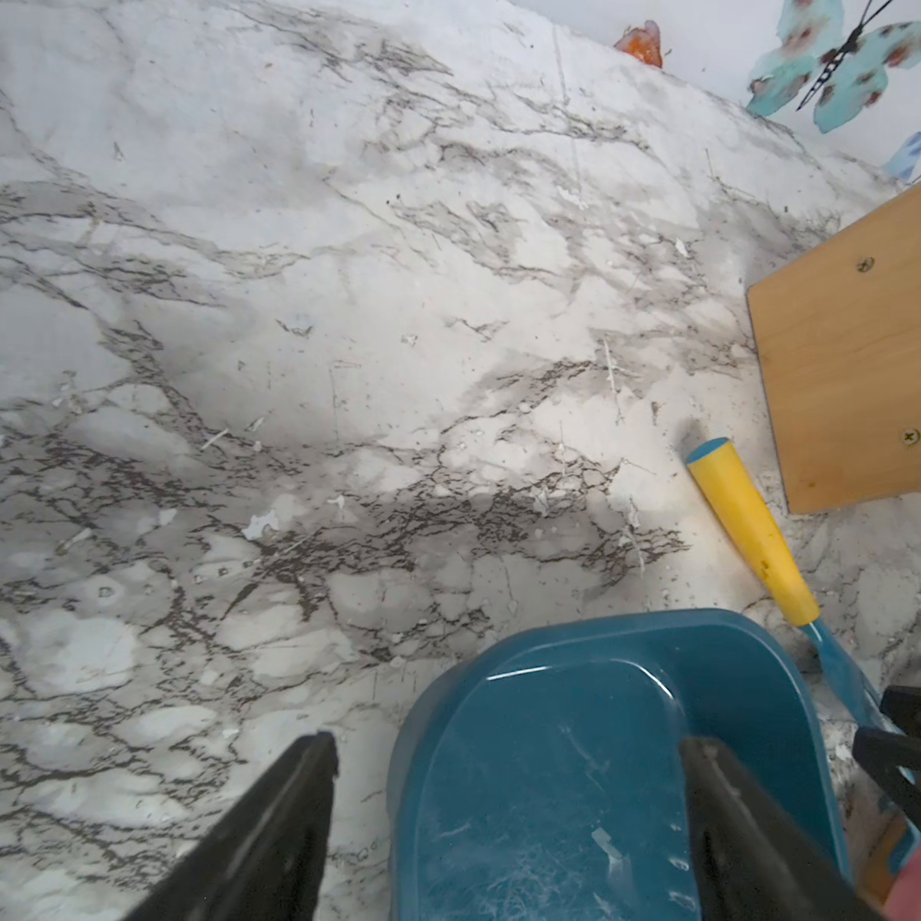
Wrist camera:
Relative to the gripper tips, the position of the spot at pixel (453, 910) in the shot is lower.
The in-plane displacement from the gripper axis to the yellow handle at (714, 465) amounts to 11.3 cm to the right and 3.5 cm down.
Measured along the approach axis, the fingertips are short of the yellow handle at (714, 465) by 18.6 cm.
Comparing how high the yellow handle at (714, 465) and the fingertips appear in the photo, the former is higher.
